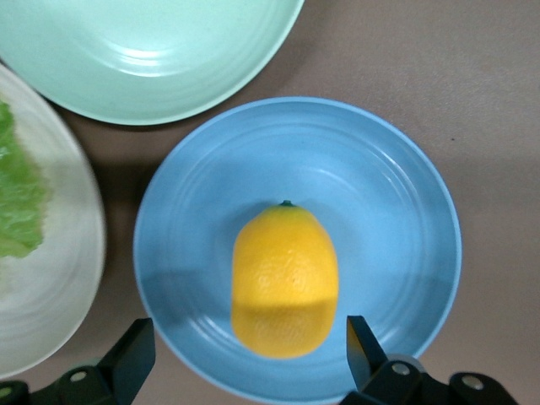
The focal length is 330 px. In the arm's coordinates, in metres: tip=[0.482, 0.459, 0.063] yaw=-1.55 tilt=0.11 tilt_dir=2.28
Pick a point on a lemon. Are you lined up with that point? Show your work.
Lemon: at (286, 281)
Going straight down, the gripper lands at: (250, 322)
Gap right in the image ≈ 0.017 m
Gap up in the image ≈ 0.020 m
Image right, in the arm's axes = (cos(yaw), sin(yaw)) = (cos(-1.55), sin(-1.55)) = (0.021, -1.000)
Image up, in the arm's axes = (-sin(yaw), cos(yaw)) = (1.000, 0.021)
Move = gap right * image right + gap up * image up = 0.017 * (0.021, -1.000) + 0.020 * (1.000, 0.021) = (0.020, -0.017) m
Target = tip + move = (0.482, 0.459) + (0.020, -0.017) = (0.502, 0.442) m
Length of the move = sqrt(0.020^2 + (-0.017)^2) = 0.026 m
Lined up (within 0.02 m)? 0.026 >= 0.02, so no
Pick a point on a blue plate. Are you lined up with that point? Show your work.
Blue plate: at (396, 203)
Going straight down, the gripper lands at: (250, 322)
Gap right in the image ≈ 0.084 m
Gap up in the image ≈ 0.051 m
Image right, in the arm's axes = (cos(yaw), sin(yaw)) = (cos(-1.55), sin(-1.55)) = (0.021, -1.000)
Image up, in the arm's axes = (-sin(yaw), cos(yaw)) = (1.000, 0.021)
Move = gap right * image right + gap up * image up = 0.084 * (0.021, -1.000) + 0.051 * (1.000, 0.021) = (0.053, -0.083) m
Target = tip + move = (0.482, 0.459) + (0.053, -0.083) = (0.535, 0.376) m
Length of the move = sqrt(0.053^2 + (-0.083)^2) = 0.098 m
Lined up (within 0.02 m)? 0.098 >= 0.02, so no
